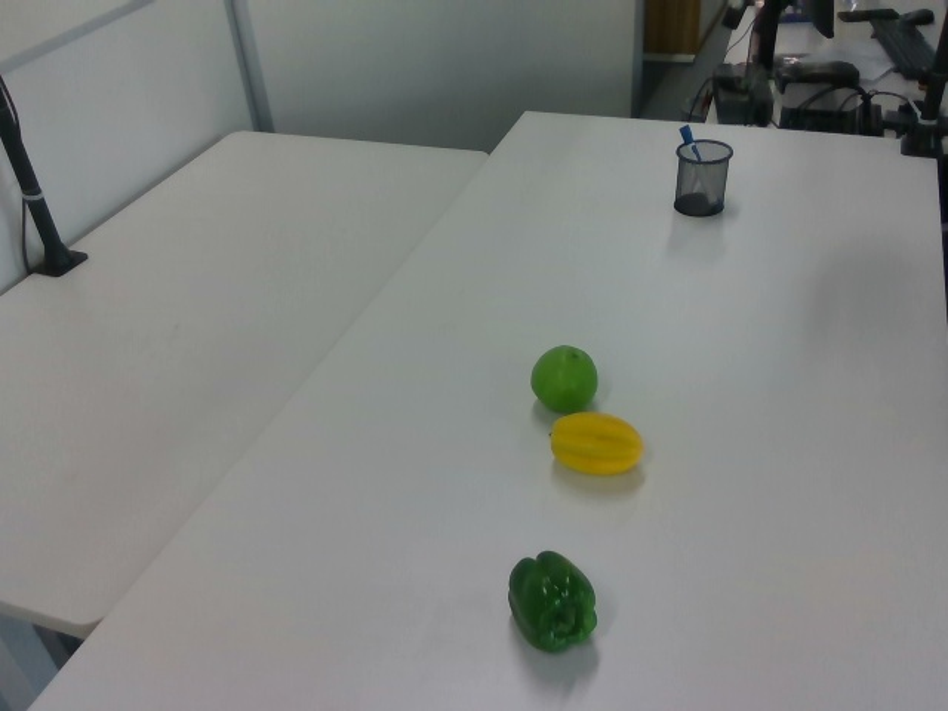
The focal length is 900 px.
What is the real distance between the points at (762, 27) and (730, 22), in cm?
9.8
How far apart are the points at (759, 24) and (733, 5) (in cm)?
9.9
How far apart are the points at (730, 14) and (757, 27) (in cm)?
9.8
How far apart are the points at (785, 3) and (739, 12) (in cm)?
9.9
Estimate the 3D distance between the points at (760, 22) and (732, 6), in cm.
10.0
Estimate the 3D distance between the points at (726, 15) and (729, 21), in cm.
0.8
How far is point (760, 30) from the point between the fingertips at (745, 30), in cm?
4.3
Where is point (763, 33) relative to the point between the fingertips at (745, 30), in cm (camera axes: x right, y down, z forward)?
3.2, -0.6, 2.8
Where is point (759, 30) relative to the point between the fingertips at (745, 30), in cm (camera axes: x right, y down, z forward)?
2.7, -1.1, 3.1
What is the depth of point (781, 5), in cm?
118.2
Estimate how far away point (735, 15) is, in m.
1.125
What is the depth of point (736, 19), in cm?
113.0
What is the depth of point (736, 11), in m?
1.121
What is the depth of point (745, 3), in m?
1.119
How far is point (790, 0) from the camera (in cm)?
119.1
